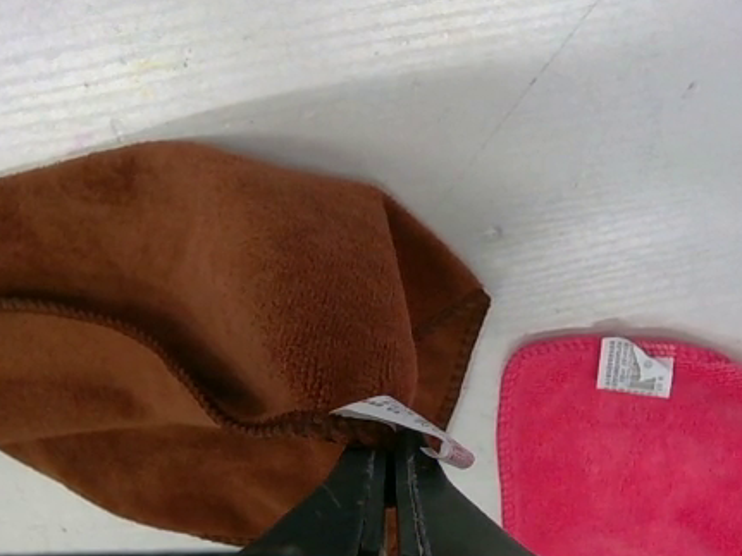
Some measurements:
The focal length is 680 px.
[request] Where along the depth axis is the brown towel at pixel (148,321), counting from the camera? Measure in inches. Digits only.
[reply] 10
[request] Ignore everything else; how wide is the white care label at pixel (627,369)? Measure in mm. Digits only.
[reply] 24
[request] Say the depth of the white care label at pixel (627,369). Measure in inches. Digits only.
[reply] 9
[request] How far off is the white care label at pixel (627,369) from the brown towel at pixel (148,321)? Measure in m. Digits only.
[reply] 0.17
